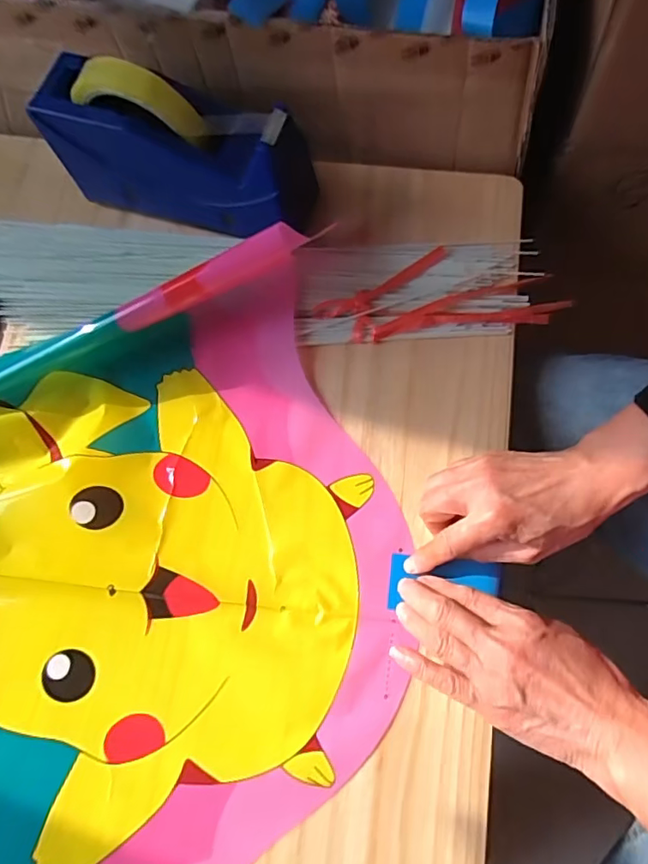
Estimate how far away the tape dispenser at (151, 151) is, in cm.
42.4
